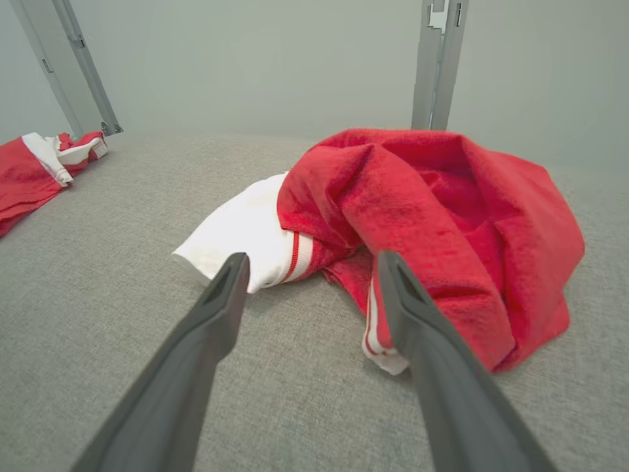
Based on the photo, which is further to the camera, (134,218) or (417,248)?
(134,218)

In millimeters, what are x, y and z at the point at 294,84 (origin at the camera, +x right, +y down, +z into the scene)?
(-45, -345, 735)

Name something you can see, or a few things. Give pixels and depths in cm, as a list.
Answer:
- garment (426, 210): 15.4 cm

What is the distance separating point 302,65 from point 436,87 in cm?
28.4

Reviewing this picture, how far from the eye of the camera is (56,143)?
44.2 centimetres

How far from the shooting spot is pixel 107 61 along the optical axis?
3.042 ft

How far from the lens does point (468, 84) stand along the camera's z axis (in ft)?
2.01

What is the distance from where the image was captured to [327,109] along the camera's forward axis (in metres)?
0.74

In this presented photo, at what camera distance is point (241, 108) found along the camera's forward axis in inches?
32.82

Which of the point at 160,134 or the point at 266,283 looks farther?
the point at 160,134

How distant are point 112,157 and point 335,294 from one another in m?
0.42

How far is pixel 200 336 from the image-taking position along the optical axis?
77mm

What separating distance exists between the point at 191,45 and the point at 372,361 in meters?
0.88

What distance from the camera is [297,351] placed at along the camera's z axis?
0.19m

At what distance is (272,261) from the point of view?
0.672 feet

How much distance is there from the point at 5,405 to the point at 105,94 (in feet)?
3.67

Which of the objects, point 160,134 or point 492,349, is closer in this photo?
point 492,349

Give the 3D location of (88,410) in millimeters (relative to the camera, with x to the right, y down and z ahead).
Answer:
(-129, 100, 176)
